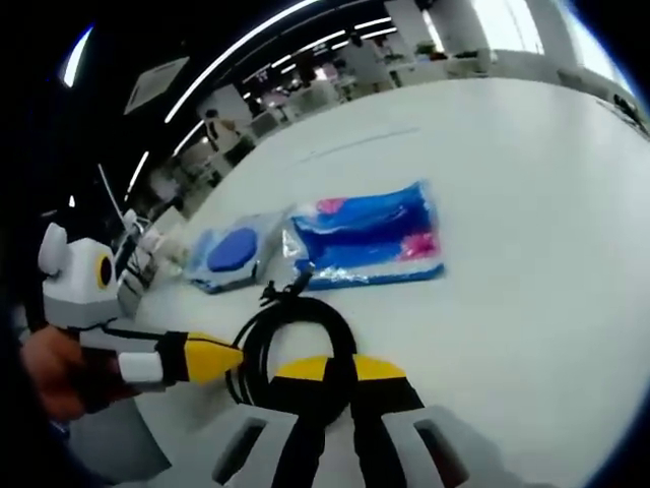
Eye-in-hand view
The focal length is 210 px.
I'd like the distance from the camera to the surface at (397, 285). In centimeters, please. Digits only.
15.4
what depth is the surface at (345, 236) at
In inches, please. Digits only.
7.4
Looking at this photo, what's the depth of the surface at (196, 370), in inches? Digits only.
4.3
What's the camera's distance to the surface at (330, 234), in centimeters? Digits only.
19.2
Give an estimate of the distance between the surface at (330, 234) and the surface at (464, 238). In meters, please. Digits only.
0.116
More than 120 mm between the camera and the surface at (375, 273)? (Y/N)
Y
